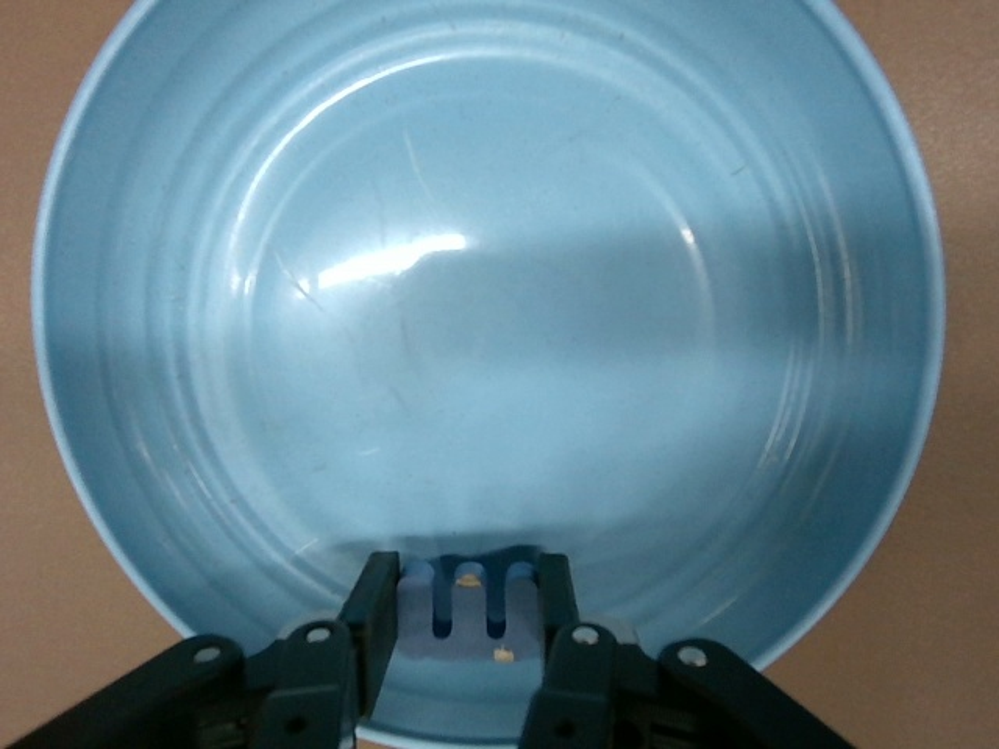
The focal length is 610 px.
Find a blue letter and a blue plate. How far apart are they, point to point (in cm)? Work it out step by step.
Blue letter: pixel (465, 596), depth ≈ 14.9 cm
Blue plate: pixel (501, 203), depth ≈ 14.7 cm
Difference in the image plane ≈ 9.7 cm
Depth difference = 14.9 − 14.7 = 0.2 cm
Straight-line distance = √(difference in the image plane² + depth difference²) = √(9.7² + 0.2²) = 9.7 cm
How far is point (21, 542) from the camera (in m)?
0.177
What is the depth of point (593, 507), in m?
0.159
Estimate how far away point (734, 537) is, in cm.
15.3
